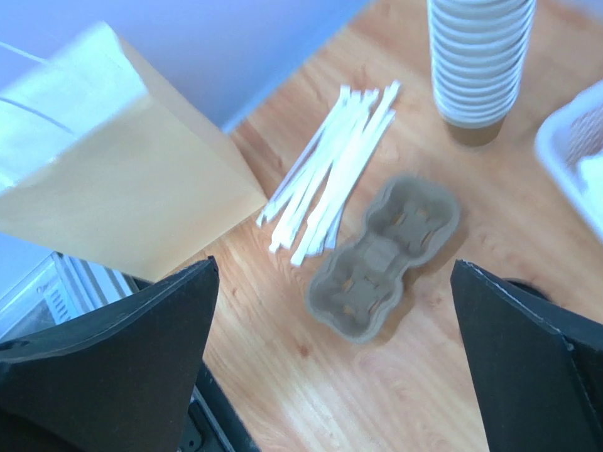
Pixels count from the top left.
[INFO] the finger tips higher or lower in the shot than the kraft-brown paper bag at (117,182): lower
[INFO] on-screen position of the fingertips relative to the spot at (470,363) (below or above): above
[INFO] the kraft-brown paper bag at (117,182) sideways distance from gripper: 21.8 cm left
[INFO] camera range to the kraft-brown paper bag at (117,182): 40.6 cm
